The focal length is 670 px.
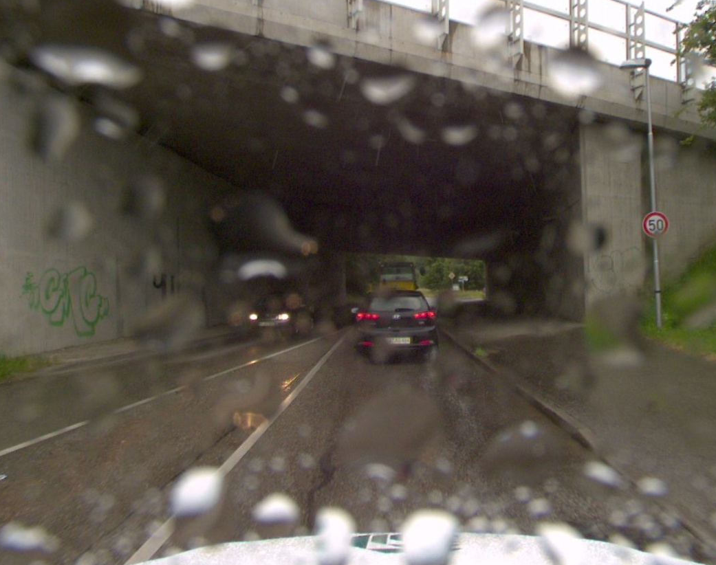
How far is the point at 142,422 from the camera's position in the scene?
780 cm

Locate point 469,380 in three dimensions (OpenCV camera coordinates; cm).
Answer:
(176, 151, 1032)

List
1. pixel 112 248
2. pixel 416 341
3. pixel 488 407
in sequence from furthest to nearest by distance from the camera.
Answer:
pixel 112 248, pixel 416 341, pixel 488 407

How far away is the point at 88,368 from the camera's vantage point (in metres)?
13.1

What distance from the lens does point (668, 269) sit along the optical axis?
73.8ft

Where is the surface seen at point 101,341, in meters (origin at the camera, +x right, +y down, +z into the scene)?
(-6.92, 1.60, 18.59)

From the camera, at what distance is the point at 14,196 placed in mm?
15381

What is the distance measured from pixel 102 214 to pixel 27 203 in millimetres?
3398

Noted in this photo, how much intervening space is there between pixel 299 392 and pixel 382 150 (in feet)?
55.2

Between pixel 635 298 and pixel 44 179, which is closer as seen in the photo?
pixel 44 179

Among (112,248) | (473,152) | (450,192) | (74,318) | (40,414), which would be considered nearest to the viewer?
(40,414)

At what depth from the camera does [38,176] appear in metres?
16.4

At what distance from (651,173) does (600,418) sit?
18.1m

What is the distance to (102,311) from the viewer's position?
62.4 feet

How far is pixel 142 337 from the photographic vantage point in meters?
20.2

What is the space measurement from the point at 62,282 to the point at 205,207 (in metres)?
10.7

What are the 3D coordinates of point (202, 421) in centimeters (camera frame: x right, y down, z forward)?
(-176, 158, 780)

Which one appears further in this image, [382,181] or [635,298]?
[382,181]

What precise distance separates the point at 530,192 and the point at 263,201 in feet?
53.7

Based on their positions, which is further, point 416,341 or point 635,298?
point 635,298

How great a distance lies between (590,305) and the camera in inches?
822

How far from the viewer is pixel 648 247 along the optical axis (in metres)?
22.0

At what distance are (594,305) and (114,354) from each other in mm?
14258
